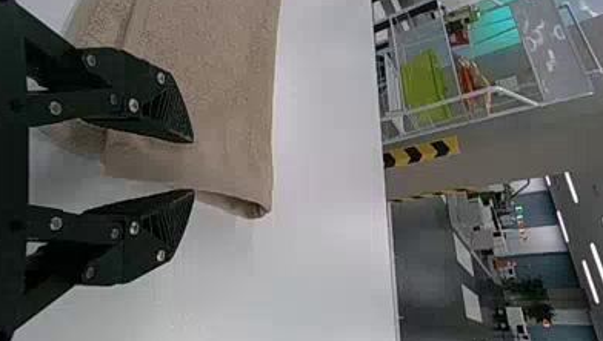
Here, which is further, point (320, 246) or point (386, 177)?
point (386, 177)

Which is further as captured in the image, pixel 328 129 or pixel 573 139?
pixel 573 139

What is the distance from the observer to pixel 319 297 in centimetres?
38.3

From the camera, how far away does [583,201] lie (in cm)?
787.1

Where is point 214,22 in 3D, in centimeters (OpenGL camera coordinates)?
(-8.1, 13.9, -30.9)

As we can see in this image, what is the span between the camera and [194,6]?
0.961 feet

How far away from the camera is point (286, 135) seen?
1.316 ft

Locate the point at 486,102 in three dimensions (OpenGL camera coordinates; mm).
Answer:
(916, 339, -1618)

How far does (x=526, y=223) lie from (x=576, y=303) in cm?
283.8

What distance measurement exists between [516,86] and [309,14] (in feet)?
6.965

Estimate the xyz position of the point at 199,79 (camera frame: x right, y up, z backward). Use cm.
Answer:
(-8.6, 7.8, -28.2)

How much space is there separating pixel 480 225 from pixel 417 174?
520.7cm

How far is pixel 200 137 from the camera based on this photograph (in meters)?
0.268

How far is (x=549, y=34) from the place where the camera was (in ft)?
5.516

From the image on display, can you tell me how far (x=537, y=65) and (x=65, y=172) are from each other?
6.748ft

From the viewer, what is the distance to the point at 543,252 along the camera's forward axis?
11.352 metres

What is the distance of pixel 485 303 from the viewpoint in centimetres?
799.8

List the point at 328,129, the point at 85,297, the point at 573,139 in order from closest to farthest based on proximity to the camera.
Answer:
1. the point at 85,297
2. the point at 328,129
3. the point at 573,139

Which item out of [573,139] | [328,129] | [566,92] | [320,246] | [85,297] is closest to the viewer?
[85,297]

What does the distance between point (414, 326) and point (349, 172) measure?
327.3cm

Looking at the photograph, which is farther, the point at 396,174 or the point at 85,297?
the point at 396,174

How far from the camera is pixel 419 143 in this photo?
2319 mm

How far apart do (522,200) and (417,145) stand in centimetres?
1179.2
